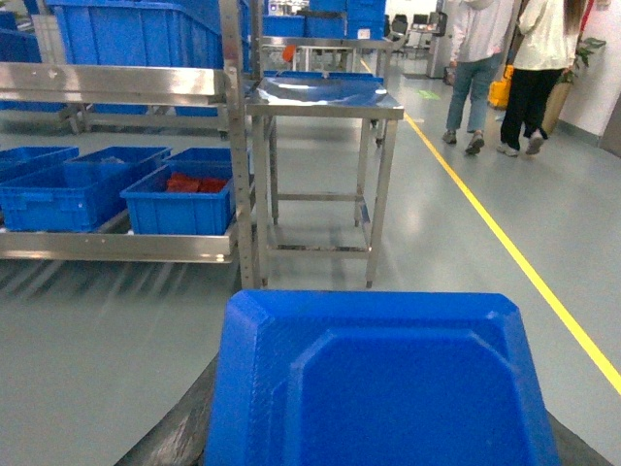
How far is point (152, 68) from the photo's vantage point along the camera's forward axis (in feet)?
3.525

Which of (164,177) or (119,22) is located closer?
(119,22)

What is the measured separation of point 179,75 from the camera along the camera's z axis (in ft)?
3.560

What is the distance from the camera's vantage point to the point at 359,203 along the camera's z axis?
2.087 m

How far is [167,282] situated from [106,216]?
0.400 meters

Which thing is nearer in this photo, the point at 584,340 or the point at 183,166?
the point at 584,340

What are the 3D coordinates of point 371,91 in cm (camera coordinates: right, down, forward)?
(21.3, -63.3, 162.8)

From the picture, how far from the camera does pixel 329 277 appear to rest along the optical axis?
1.824m

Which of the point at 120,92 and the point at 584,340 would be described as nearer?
the point at 120,92

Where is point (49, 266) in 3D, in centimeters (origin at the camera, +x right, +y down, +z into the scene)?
(-126.2, 10.7, 182.0)

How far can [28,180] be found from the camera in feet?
4.893

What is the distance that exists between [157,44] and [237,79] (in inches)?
9.45

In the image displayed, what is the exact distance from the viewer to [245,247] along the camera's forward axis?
154.1cm

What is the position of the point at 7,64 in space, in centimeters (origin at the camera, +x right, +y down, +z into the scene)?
(-84.9, -48.8, 106.0)

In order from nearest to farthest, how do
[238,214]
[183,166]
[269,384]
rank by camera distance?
[269,384] → [238,214] → [183,166]

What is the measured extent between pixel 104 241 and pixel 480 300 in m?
1.505

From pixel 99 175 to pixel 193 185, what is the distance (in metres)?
0.443

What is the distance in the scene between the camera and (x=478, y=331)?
2.66 inches

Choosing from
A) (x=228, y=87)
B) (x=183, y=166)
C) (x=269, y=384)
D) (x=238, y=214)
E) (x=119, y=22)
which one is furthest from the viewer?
(x=183, y=166)

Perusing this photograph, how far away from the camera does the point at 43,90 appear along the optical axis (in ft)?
3.574

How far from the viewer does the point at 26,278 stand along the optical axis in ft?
5.711

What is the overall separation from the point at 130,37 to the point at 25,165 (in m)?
1.050
